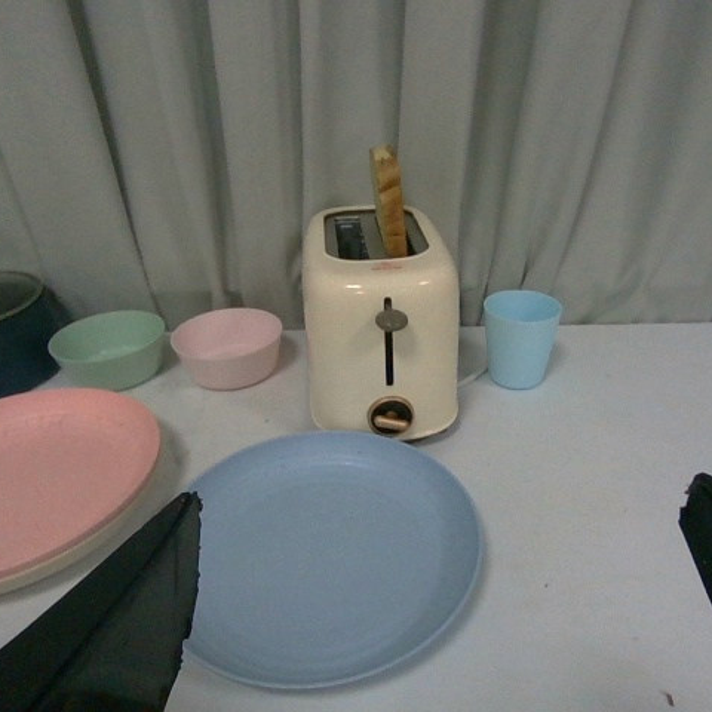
Q: Is the light blue round matte plate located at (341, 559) less than 60 cm from the gripper's fingertips? (Y/N)
A: Y.
